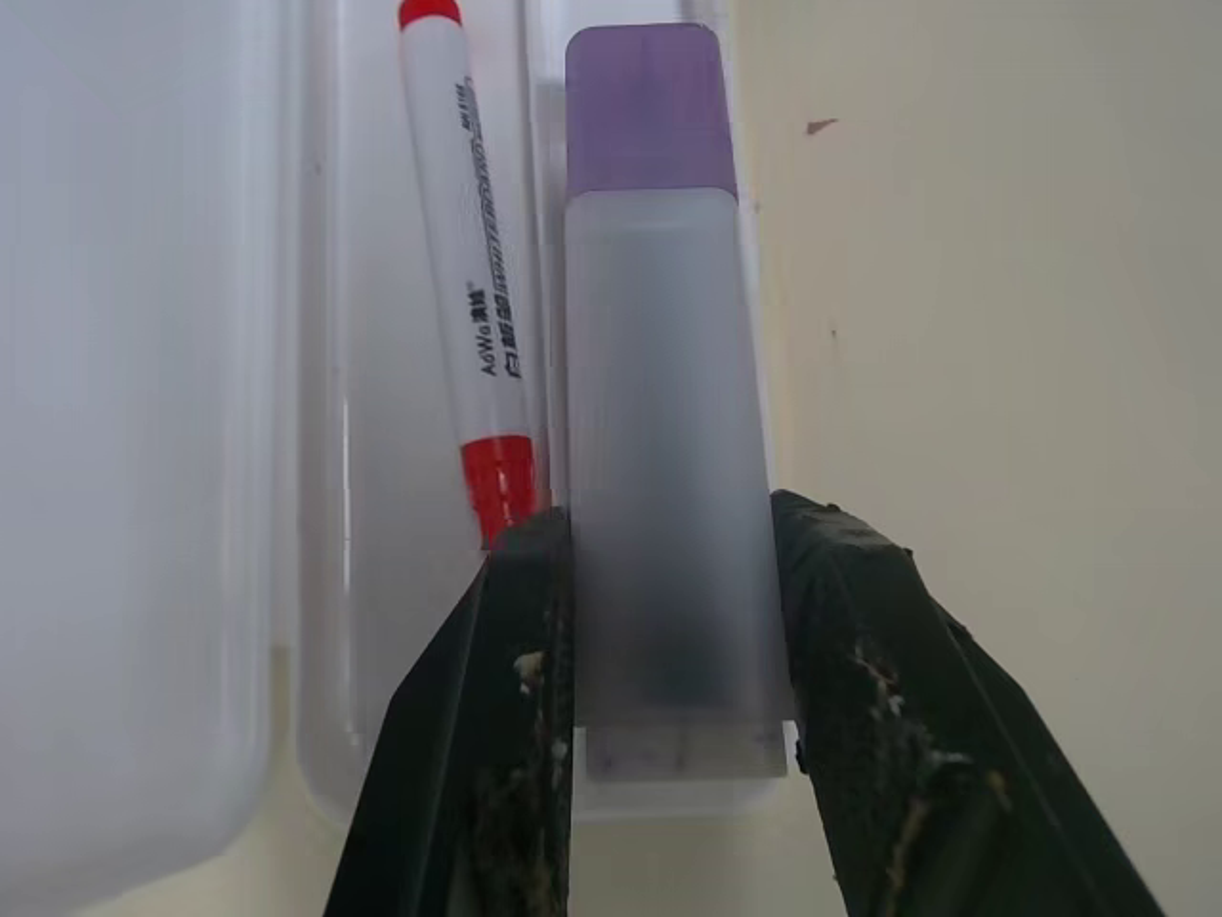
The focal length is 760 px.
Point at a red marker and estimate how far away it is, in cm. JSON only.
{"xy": [485, 362], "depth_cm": 14.3}
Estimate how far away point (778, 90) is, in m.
0.168
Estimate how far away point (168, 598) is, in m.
0.128
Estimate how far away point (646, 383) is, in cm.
9.4
